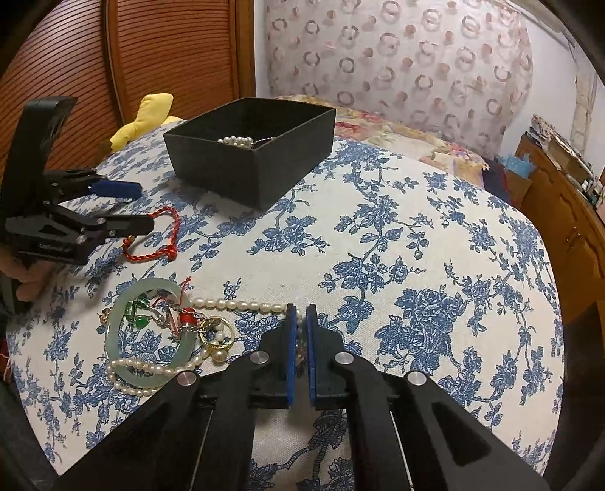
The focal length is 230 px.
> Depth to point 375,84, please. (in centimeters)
147.2 cm
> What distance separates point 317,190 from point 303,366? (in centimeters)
14.8 cm
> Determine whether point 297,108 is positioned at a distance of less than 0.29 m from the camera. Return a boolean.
true
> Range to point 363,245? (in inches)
6.5 in
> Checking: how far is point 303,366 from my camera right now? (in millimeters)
113 mm
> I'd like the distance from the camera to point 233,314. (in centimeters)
13.1 cm
